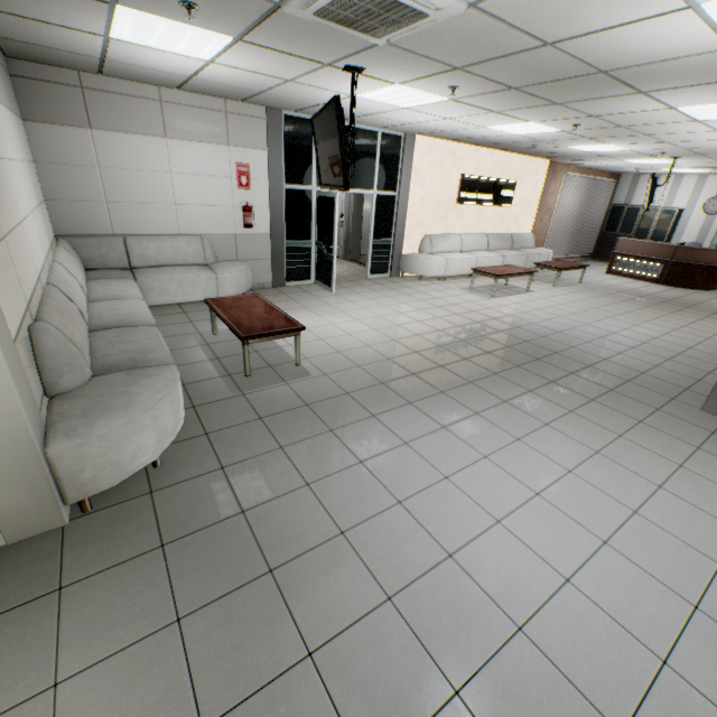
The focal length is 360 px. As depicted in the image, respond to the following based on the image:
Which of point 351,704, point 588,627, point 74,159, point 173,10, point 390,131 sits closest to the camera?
point 351,704

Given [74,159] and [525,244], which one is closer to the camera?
[74,159]

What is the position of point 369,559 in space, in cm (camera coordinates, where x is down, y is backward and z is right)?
(125, -223, 7)

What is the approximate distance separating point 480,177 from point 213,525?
10.7 m

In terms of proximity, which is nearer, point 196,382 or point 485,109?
point 196,382

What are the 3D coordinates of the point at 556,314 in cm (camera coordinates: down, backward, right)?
(-92, -745, 411)

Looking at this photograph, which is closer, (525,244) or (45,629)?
(45,629)

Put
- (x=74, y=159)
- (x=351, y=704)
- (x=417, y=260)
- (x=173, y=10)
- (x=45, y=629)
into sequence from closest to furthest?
(x=351, y=704), (x=45, y=629), (x=173, y=10), (x=74, y=159), (x=417, y=260)

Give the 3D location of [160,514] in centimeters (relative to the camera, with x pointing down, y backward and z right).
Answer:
(106, -242, -134)

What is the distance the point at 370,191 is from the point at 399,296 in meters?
2.62

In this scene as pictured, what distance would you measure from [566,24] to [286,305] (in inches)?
206

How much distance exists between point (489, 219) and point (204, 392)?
10.1 m

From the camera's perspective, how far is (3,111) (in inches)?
142

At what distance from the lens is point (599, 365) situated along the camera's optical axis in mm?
5191

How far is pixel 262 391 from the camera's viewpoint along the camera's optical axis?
3.93 m

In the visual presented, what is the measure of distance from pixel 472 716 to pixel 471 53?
4810 mm

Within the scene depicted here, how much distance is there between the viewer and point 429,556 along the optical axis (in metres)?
2.28

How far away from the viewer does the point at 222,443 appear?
3123mm

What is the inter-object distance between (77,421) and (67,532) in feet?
2.29

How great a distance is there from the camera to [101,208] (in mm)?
5715

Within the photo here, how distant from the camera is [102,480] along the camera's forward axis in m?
2.35

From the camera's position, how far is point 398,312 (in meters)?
6.86

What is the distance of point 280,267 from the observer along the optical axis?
305 inches
